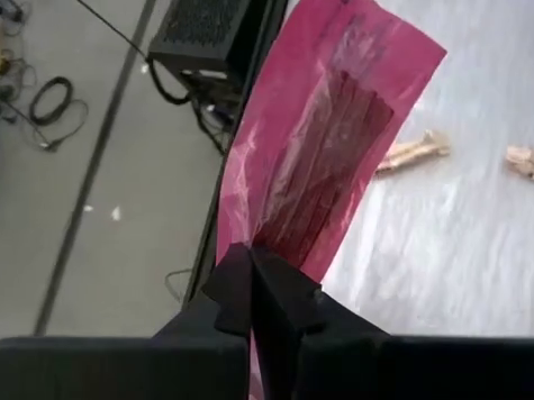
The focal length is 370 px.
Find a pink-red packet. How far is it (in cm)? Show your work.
Position in the image: (352, 63)
Endpoints: (248, 104), (372, 172)
Size in pixels = √((372 - 248)² + (172 - 104)²) = 141 px
Physical size ≈ 4.3 cm
Depth = focal length × physical size / size in pixels = 370 × 4.3 / 141 = 11.3 cm
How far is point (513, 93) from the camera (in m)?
0.331
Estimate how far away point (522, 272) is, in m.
0.296
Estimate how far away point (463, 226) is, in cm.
32.2
